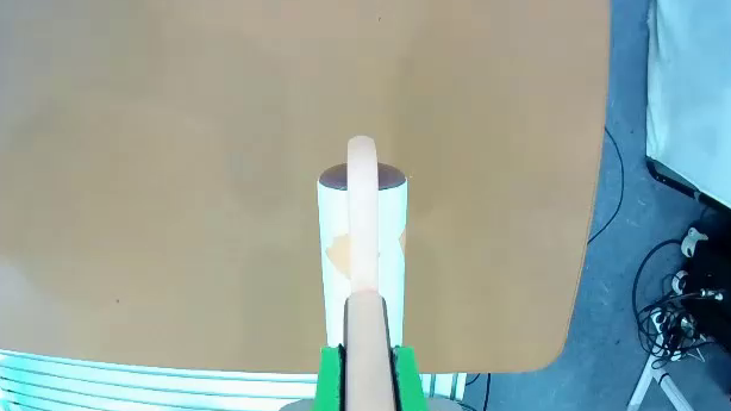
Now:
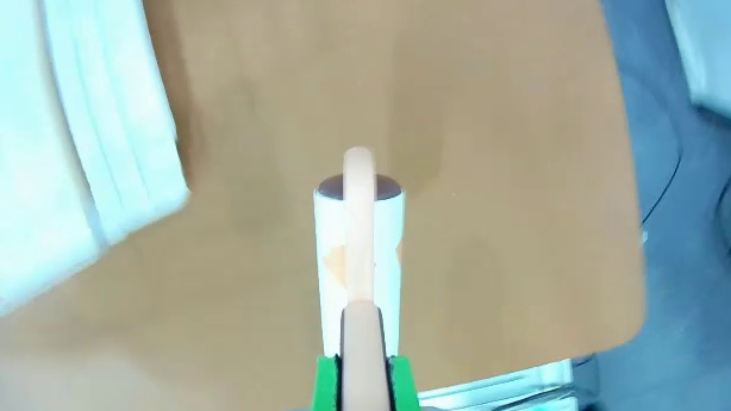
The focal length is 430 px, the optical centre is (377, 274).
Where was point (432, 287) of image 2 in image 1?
hidden
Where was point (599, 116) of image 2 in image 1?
[581, 133]
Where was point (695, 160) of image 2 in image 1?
[631, 218]
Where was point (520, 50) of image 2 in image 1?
[526, 44]
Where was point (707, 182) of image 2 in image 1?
[636, 243]
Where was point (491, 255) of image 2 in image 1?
[430, 242]
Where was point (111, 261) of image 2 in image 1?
[27, 148]
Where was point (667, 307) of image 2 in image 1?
[564, 350]
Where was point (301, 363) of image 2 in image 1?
[197, 310]
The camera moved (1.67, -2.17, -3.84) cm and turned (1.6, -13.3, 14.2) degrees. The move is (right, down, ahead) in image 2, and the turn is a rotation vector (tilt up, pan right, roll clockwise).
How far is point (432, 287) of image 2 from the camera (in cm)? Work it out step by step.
Same point in image 1: hidden, so can't triangulate
Depth by eye ≈ 41.8 cm
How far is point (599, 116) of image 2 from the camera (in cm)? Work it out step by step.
Same point in image 1: (581, 133)
Lens distortion: too large to triangulate
Depth by eye ≈ 32.2 cm
